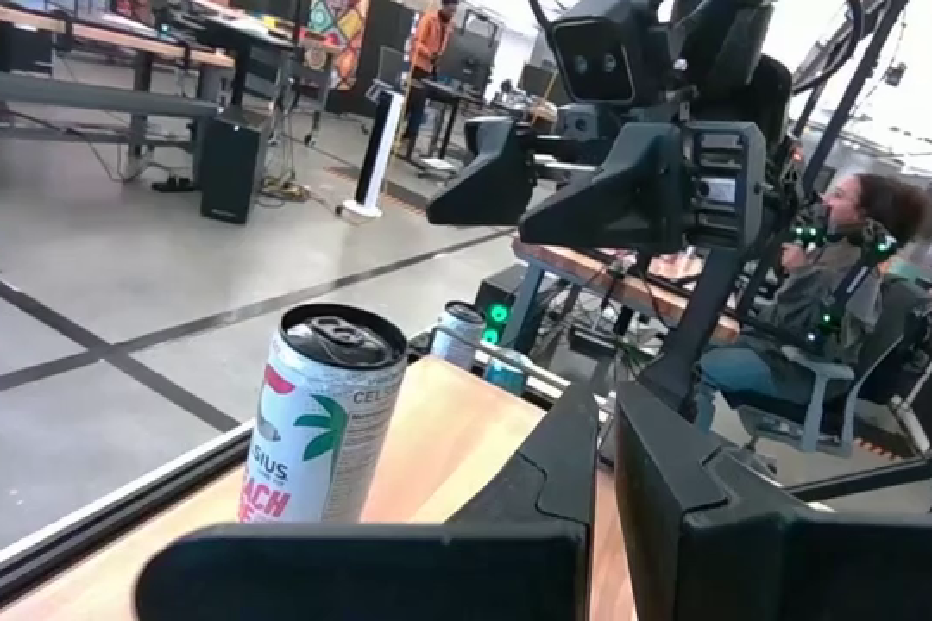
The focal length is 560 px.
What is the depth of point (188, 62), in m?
3.126
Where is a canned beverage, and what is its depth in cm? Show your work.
Location: (333, 371)
Edge pixels: (259, 407), (386, 432)
Apparent span = sqrt((386 - 259)**2 + (432 - 407)**2) = 129 px
Real span ~ 5.3 cm
Depth = focal length * real span / apparent span = 560 * 5.3 / 129 = 23.0 cm
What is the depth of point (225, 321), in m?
2.329
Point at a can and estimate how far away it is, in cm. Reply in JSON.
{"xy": [461, 318], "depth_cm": 67.2}
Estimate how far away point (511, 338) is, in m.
2.056
